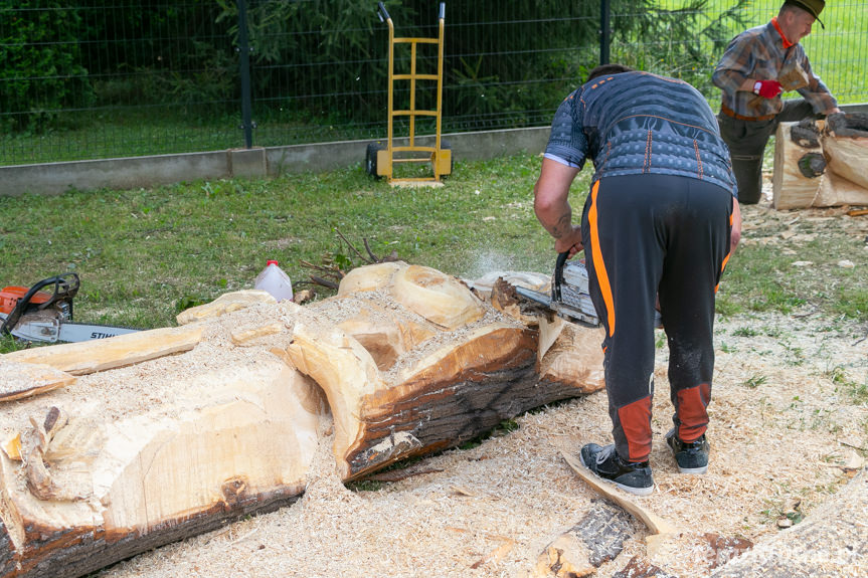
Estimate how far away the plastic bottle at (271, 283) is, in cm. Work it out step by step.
Edge pixels: (276, 260), (276, 300)
True span ≈ 21.7 cm
Apparent span = 300 - 260 = 40 px
Focal length ≈ 800 px
Depth = focal length × true span / apparent span = 800 × 21.7 / 40 = 434.0 cm
